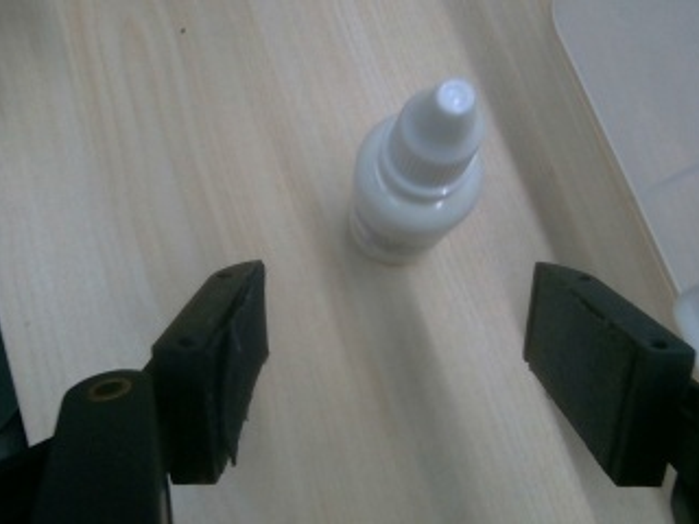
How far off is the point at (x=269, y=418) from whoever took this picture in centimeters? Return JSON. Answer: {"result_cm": 15.1}
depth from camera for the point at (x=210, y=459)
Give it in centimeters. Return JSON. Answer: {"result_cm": 7.2}
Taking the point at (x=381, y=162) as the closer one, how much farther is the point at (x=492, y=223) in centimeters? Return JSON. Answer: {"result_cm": 4.8}
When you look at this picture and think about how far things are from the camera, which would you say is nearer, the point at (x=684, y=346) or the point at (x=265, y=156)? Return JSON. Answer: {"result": "point at (x=684, y=346)"}
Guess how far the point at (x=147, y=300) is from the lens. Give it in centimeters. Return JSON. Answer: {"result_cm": 15.6}
